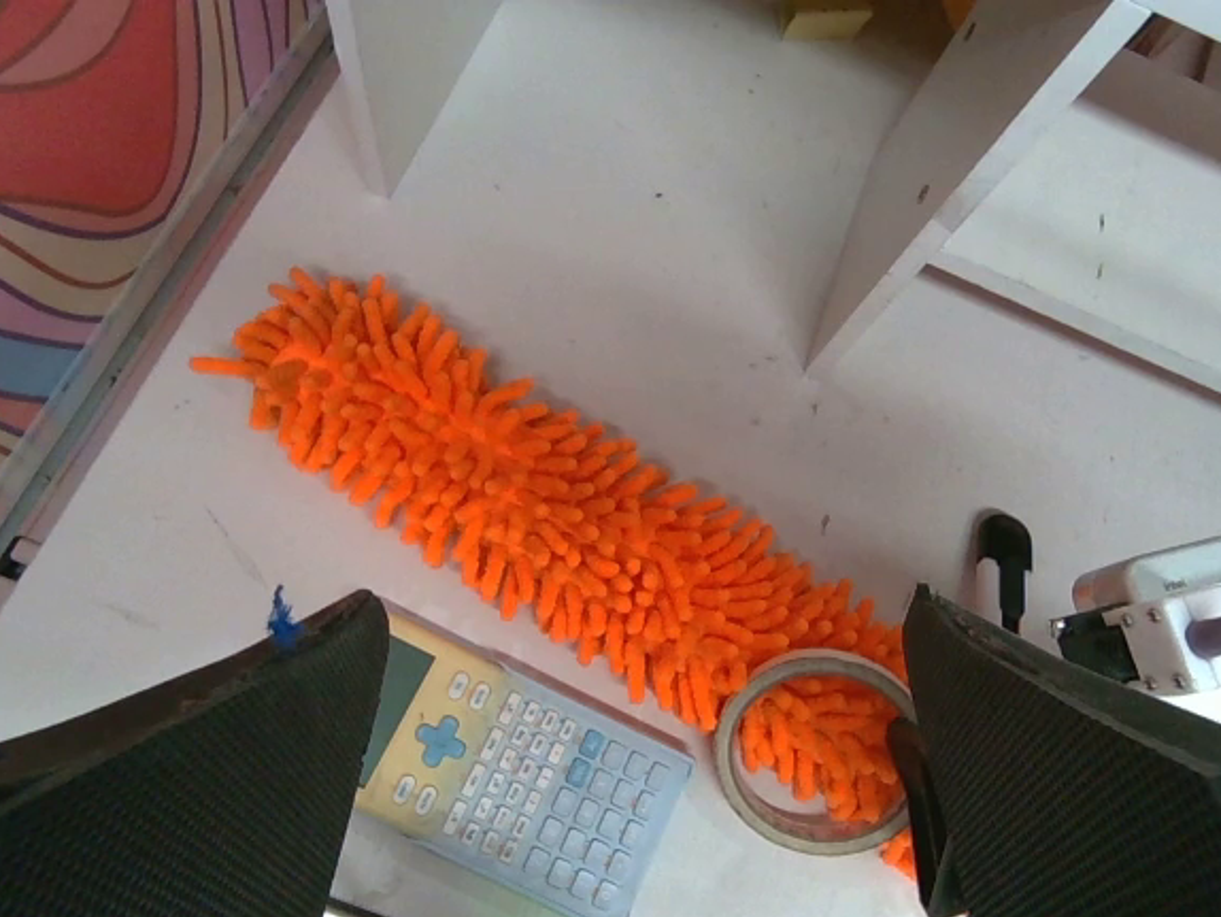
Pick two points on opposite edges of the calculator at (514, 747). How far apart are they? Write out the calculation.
Real size ≈ 8.1 cm
Endpoints: (458, 863), (547, 680)
Size in the image = √((547 - 458)² + (863 - 680)²) = 203 px
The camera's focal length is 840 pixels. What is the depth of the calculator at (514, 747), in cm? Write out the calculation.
Distance = focal length · real size / size in the image = 840 · 8.1 / 203 = 33.5 cm
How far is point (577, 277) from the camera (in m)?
0.437
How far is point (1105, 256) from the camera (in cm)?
34.5
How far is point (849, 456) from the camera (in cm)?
43.6
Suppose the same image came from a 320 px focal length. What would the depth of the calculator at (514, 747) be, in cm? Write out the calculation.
Distance = focal length · real size / size in the image = 320 · 8.1 / 203 = 12.8 cm
